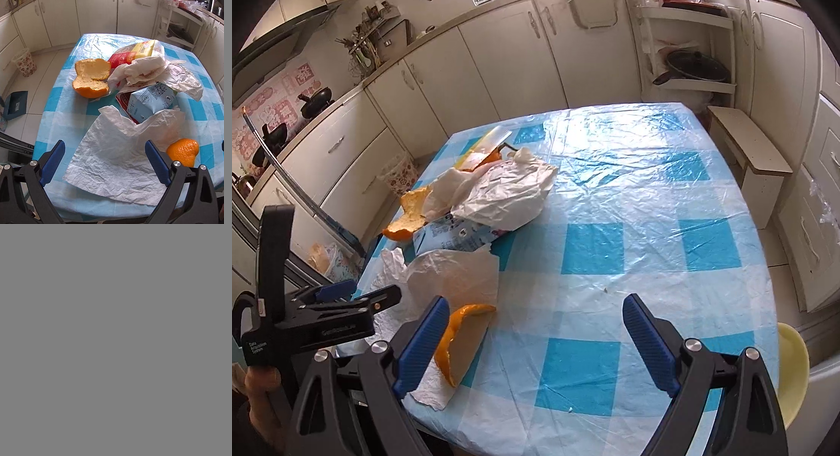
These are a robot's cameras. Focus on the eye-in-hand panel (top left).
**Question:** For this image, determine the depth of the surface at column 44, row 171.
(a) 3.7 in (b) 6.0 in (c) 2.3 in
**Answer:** c

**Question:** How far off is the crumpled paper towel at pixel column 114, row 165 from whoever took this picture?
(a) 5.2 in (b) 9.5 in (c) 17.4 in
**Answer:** a

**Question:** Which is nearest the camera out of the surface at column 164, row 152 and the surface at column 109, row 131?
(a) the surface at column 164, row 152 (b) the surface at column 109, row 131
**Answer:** a

